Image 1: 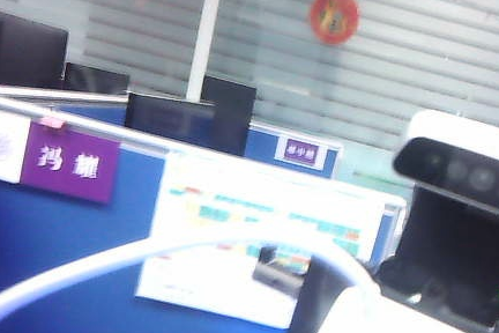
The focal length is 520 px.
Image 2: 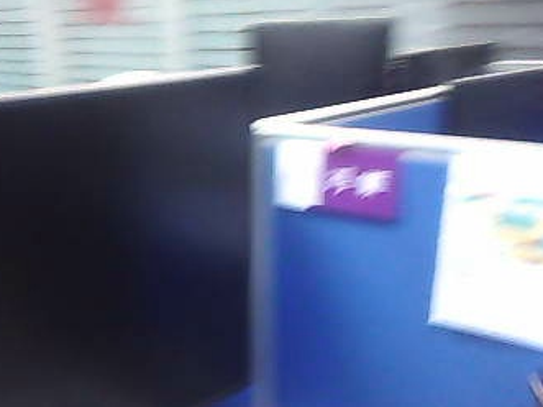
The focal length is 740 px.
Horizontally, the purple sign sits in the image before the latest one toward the left.
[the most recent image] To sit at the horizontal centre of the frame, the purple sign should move left.
